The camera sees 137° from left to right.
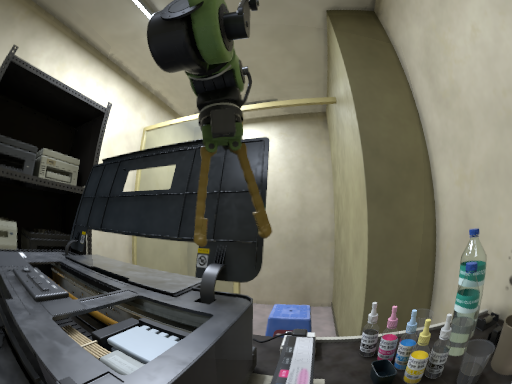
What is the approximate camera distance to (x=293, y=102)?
174.2 centimetres

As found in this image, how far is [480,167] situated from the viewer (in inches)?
18.33

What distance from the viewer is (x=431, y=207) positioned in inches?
32.76

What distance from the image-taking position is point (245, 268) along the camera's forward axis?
0.396 m

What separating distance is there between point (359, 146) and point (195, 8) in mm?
1049

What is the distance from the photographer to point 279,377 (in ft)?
0.725

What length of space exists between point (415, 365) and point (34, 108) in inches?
87.74

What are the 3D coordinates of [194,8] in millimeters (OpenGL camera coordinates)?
(-67, 200, -166)

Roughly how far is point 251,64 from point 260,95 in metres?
0.587

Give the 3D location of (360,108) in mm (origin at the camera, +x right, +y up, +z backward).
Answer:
(568, 454, -1011)

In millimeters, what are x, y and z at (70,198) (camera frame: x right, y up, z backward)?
(-1374, -48, -1170)

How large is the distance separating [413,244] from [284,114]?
255.1cm

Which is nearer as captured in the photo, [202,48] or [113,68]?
[202,48]

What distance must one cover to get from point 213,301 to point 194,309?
0.177ft

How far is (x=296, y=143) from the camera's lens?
283.7cm

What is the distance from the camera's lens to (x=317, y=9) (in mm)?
1186

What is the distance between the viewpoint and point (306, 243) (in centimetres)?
259.6

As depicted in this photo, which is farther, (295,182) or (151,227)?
(295,182)

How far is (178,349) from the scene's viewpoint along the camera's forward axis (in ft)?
0.565

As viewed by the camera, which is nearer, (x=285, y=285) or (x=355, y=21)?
(x=355, y=21)

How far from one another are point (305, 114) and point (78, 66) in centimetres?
283.1

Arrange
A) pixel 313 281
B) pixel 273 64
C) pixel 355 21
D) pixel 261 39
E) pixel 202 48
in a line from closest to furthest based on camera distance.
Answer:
pixel 202 48
pixel 355 21
pixel 261 39
pixel 273 64
pixel 313 281

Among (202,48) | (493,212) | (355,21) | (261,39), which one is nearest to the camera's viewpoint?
(202,48)
